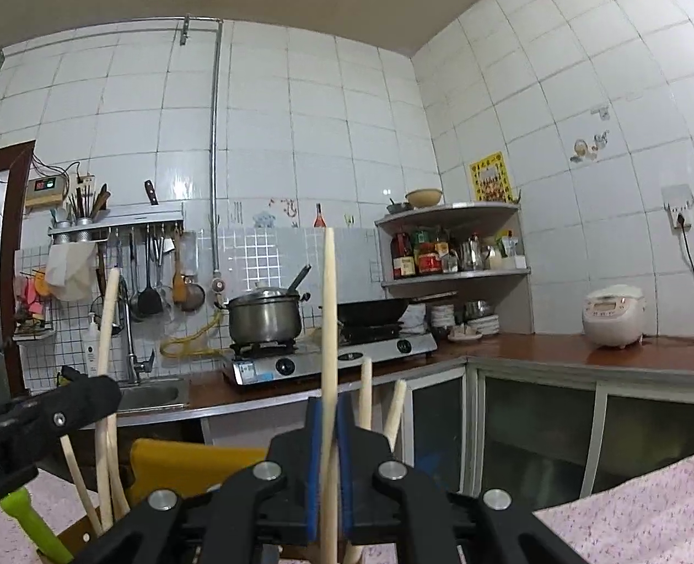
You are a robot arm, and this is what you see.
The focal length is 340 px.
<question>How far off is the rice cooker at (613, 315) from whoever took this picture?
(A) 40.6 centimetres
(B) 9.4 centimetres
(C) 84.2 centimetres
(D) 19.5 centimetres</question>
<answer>C</answer>
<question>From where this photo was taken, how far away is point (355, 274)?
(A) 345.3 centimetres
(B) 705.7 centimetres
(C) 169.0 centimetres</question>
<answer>C</answer>
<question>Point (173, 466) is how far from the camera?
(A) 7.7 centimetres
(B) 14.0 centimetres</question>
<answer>B</answer>
